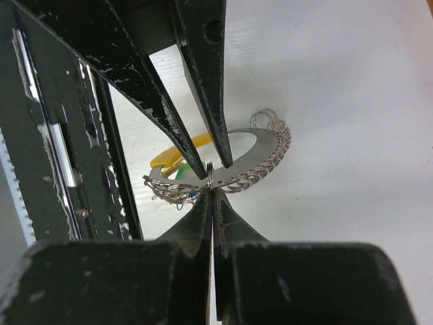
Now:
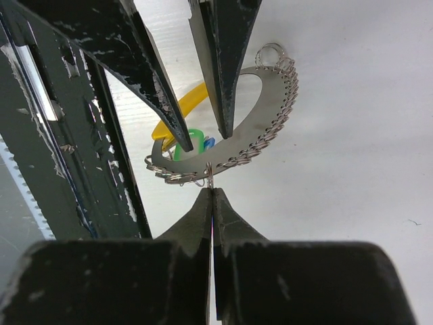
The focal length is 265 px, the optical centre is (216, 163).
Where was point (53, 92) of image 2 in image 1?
[75, 161]
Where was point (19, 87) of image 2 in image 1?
[47, 158]
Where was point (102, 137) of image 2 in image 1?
[115, 200]
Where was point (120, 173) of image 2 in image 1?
[129, 236]
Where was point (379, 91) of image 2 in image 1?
[367, 143]
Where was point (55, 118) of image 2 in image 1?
[74, 185]
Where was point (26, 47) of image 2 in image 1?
[57, 125]
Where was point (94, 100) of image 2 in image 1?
[110, 166]
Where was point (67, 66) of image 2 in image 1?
[89, 138]
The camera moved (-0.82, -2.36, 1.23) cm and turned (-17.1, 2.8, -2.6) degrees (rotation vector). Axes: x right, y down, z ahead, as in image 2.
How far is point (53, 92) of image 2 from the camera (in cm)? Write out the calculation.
Same point in image 1: (75, 161)
Lens distortion: small
With the camera's turn undone = (75, 161) rotated by (17.1, -2.8, 2.6) degrees = (52, 71)
Shift in y = 71 - 92 = -21 px
Pixels from centre = 71 - 163 = -92 px
Depth = (focal length · move down - pixels from centre · move ahead) / shift = (265 · (-2.36) - (-92) · 1.23) / (-21) = (-625.4 - (-113.16)) / (-21) = -512.24 / (-21) = 24.4 cm
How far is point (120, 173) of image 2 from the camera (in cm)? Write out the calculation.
Same point in image 1: (129, 236)
Lens distortion: small
With the camera's turn undone = (129, 236) rotated by (17.1, -2.8, 2.6) degrees = (116, 151)
Shift in y = 151 - 173 = -22 px
Pixels from centre = 151 - 163 = -12 px
Depth = (focal length · move down - pixels from centre · move ahead) / shift = (265 · (-2.36) - (-12) · 1.23) / (-22) = (-625.4 - (-14.76)) / (-22) = -610.64 / (-22) = 27.8 cm
